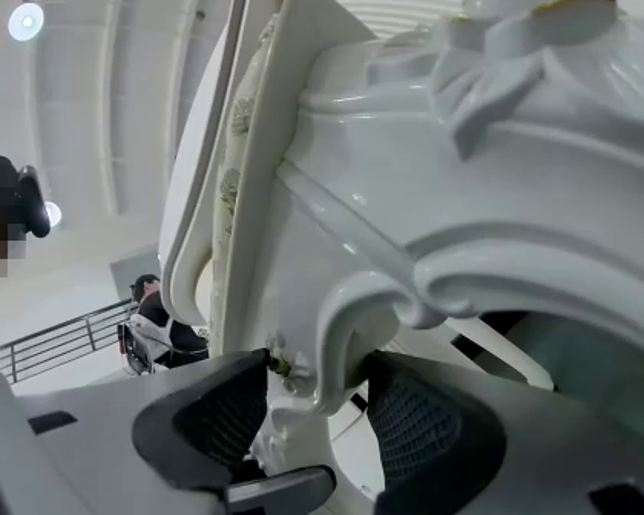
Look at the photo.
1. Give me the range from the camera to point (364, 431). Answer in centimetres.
approximately 38.2 cm
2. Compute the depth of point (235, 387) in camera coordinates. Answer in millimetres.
approximately 73 mm
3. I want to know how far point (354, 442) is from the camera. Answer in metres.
approximately 0.396 m
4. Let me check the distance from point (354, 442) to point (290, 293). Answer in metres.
approximately 0.478 m
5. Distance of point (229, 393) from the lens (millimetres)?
approximately 70 mm
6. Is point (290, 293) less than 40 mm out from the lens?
no
